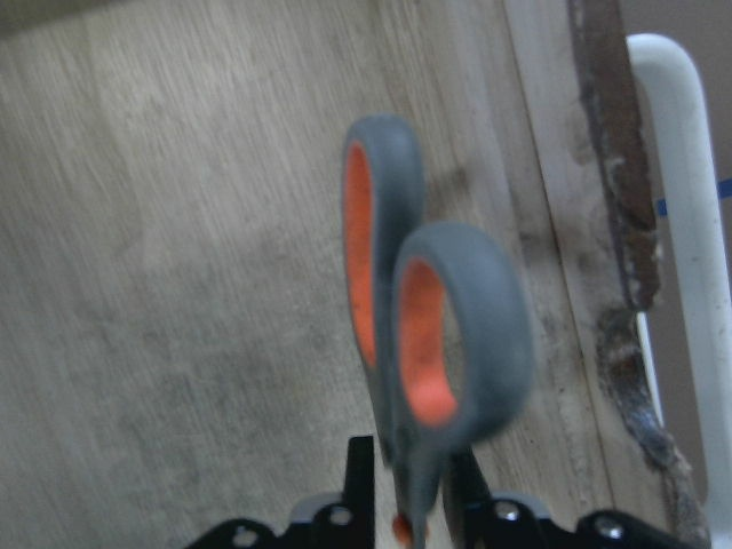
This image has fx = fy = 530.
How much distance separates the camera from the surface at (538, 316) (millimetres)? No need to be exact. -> 152 mm
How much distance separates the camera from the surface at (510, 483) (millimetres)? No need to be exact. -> 196 mm
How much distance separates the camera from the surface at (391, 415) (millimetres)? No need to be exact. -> 145 mm
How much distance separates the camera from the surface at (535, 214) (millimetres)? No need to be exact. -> 139 mm
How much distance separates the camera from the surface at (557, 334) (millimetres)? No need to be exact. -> 148 mm
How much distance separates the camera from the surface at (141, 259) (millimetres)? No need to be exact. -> 167 mm
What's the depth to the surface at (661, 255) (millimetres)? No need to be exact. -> 113 mm
